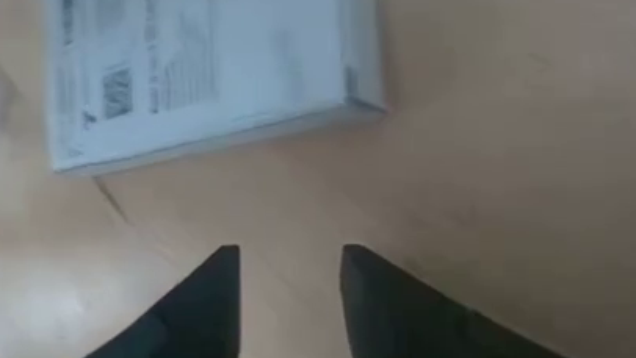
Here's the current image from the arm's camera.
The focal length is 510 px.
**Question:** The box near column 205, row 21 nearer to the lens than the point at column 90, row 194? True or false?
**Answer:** true

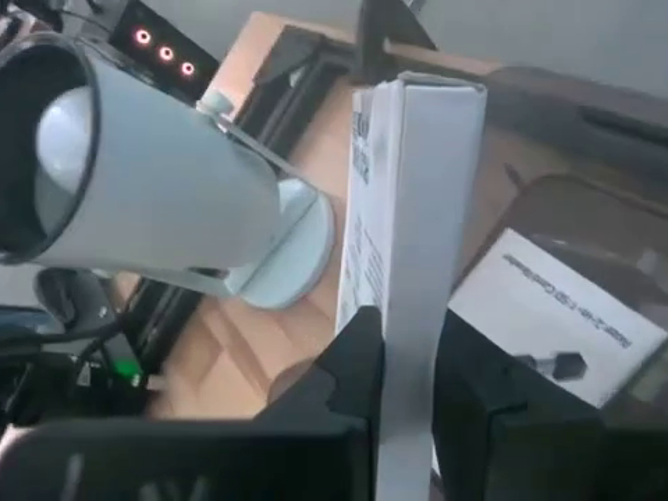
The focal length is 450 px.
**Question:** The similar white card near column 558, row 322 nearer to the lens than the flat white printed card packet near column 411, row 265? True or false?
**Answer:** false

